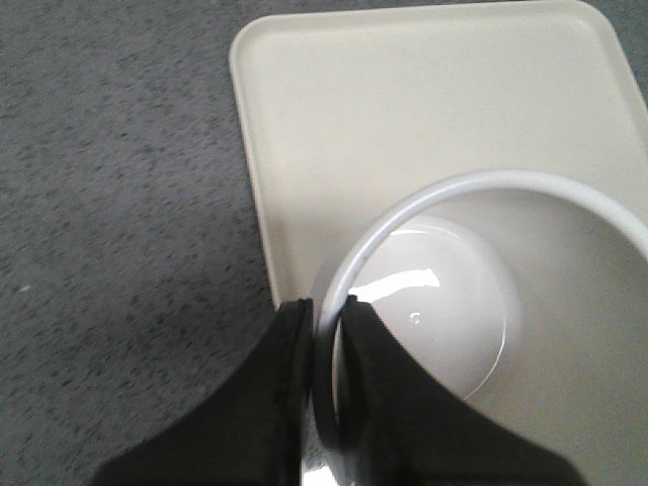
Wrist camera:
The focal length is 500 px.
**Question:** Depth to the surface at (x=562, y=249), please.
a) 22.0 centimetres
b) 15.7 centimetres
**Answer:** b

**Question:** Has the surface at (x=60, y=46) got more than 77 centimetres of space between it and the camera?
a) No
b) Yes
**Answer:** a

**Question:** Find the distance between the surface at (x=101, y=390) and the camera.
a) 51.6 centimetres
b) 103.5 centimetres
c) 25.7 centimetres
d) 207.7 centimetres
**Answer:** c

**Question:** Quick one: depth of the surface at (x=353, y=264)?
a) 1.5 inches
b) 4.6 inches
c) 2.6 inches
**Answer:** b

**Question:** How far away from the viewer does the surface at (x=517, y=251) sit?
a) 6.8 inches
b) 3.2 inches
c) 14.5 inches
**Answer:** a

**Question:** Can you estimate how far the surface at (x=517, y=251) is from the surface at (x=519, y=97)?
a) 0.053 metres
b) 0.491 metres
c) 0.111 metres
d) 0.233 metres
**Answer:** d

